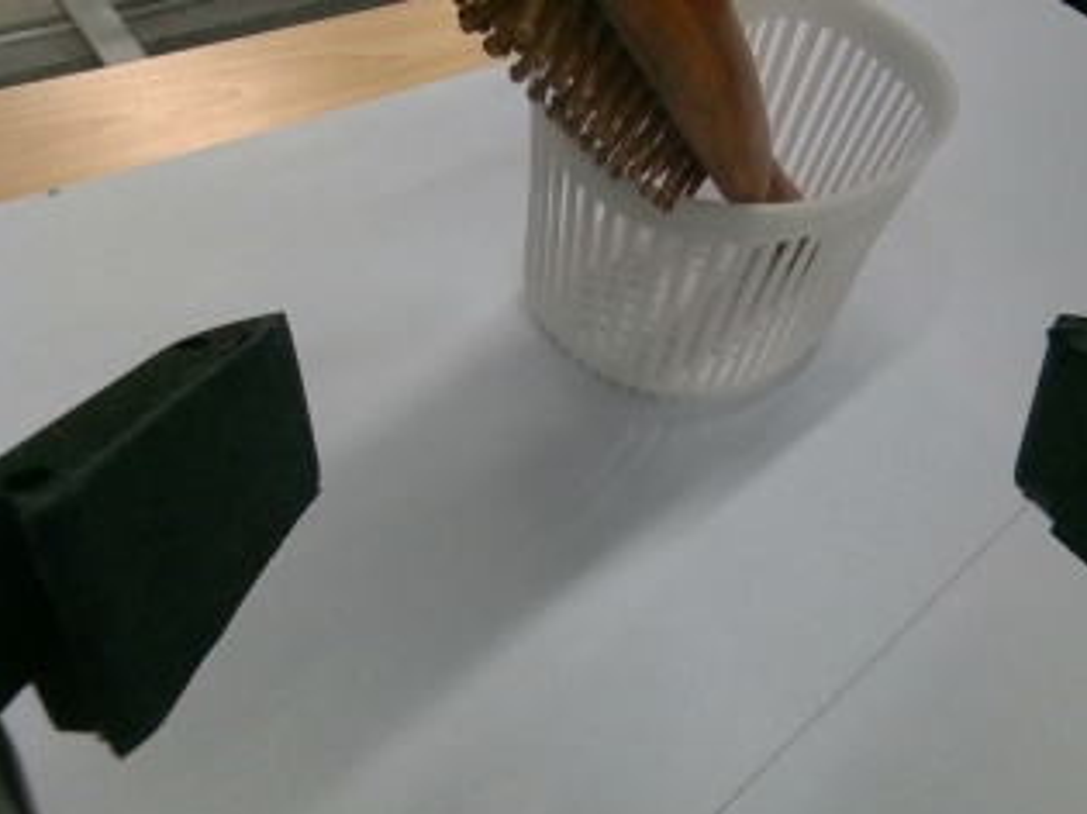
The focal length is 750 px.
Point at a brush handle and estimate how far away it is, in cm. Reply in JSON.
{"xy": [681, 36], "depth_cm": 13.7}
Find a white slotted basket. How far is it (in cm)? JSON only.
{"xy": [688, 298], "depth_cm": 21.7}
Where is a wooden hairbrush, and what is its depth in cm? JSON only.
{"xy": [636, 67], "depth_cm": 14.9}
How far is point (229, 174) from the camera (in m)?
0.293
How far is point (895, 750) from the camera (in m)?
0.206
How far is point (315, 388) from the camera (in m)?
0.243
